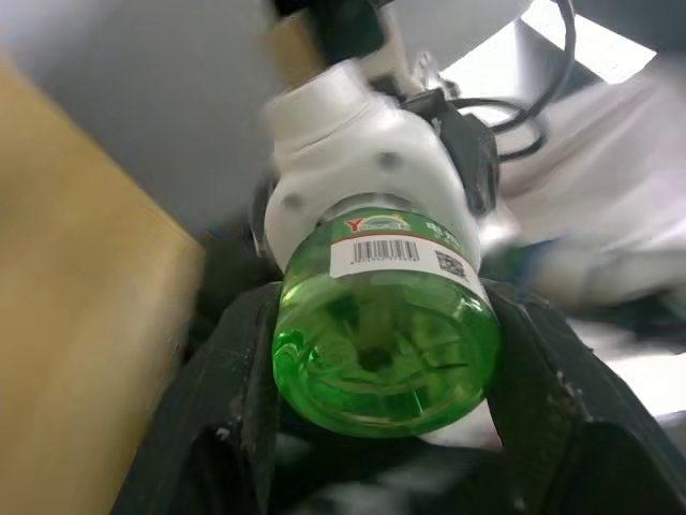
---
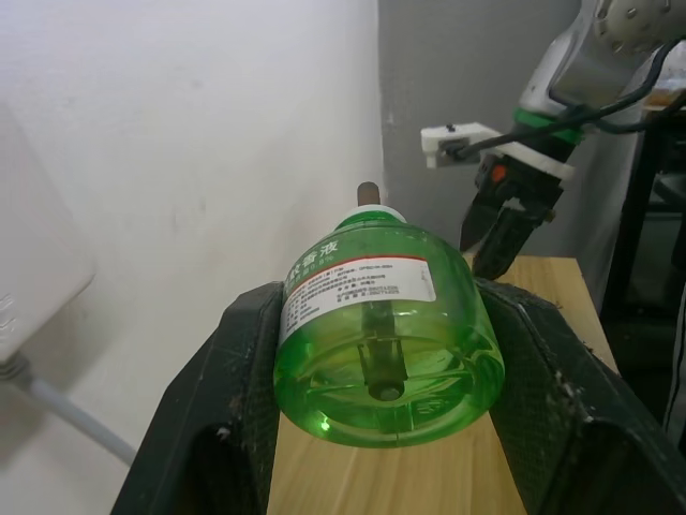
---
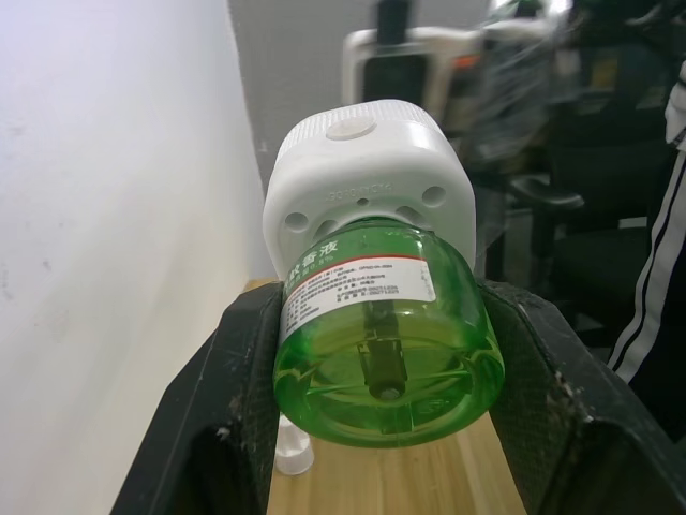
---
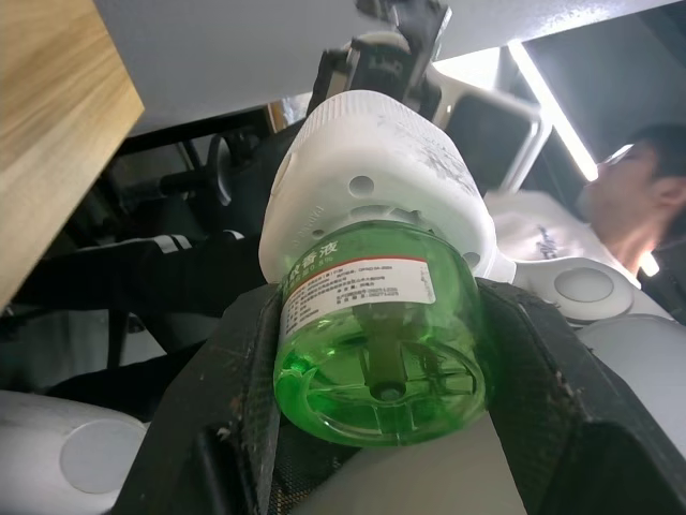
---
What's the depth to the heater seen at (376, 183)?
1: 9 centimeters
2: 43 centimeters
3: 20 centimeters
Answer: 1
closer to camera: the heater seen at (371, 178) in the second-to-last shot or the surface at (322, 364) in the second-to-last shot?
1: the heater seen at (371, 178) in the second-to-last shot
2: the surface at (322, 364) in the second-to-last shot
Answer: 2
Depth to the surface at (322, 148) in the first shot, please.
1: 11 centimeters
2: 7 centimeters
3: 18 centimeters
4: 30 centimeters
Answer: 1
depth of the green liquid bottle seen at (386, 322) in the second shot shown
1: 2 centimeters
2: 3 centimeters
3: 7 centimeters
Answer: 3
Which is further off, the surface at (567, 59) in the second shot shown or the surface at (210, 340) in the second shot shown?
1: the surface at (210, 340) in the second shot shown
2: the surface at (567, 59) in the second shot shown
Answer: 2
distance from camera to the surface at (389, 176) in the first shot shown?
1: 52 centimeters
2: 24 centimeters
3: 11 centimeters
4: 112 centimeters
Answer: 3
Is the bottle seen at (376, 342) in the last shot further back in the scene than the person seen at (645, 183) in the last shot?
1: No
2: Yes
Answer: 1
